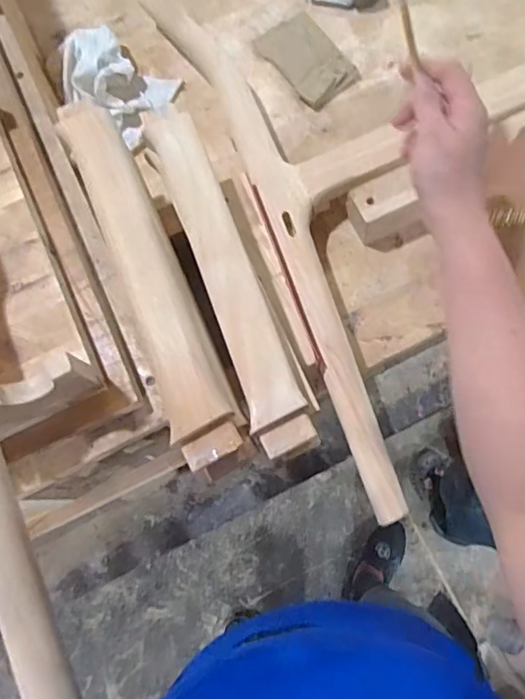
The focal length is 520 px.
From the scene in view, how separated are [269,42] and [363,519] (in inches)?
41.73

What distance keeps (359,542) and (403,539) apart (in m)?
0.114

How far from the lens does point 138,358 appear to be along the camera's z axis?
0.526m

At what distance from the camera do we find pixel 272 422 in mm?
483

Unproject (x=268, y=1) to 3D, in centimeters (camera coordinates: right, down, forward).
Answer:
(1.5, -51.8, 78.4)

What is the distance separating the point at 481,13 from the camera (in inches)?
28.88

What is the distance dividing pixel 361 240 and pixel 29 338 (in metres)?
0.397

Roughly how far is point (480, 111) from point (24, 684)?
498 mm

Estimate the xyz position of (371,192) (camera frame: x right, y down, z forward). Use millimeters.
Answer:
(136, -188, 617)

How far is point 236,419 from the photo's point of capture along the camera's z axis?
488 millimetres

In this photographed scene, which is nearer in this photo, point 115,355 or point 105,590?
point 115,355

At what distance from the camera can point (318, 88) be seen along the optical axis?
72.8 cm

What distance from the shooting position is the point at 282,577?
4.201ft

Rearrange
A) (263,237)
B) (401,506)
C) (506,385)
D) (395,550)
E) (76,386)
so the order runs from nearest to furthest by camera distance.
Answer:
1. (506,385)
2. (76,386)
3. (401,506)
4. (263,237)
5. (395,550)

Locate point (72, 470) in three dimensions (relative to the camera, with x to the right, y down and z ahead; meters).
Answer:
(-0.172, 0.113, 0.508)

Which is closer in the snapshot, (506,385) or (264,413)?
(506,385)

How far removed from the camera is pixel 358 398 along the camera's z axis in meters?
0.563

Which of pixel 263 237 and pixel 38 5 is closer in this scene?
pixel 263 237

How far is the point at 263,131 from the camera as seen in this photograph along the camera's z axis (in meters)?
0.655

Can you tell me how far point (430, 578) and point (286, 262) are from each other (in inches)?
39.05

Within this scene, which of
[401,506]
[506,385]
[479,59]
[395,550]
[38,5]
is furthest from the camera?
[395,550]

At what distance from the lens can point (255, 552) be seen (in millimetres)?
1306

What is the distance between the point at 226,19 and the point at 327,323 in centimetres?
51.5
